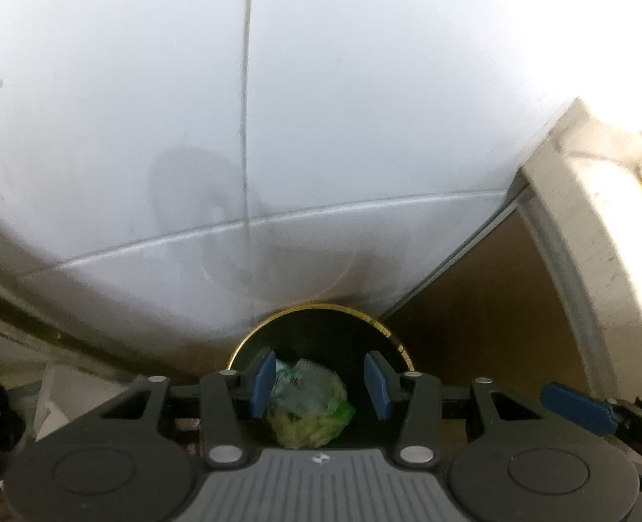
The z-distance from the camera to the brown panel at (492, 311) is 29.9 centimetres.
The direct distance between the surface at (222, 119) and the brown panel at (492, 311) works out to 30.2 centimetres.
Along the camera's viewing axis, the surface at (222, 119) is 11.7 centimetres out.
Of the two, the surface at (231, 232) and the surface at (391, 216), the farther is the surface at (391, 216).
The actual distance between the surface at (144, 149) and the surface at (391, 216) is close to 17.0 centimetres.
